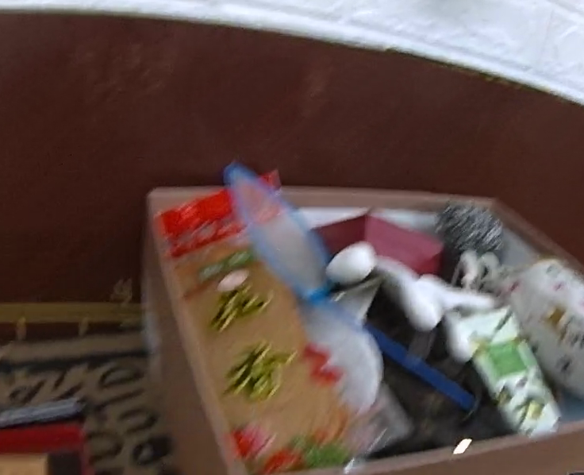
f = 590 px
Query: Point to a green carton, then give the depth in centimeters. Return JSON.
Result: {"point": [514, 371], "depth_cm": 32.0}
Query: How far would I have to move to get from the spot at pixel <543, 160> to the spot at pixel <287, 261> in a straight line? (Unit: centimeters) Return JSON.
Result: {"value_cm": 30.1}
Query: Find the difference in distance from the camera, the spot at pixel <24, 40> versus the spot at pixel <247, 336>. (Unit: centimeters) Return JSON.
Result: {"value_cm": 5.9}
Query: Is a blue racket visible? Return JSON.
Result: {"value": true}
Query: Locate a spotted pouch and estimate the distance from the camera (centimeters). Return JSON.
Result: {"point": [582, 331], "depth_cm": 30.7}
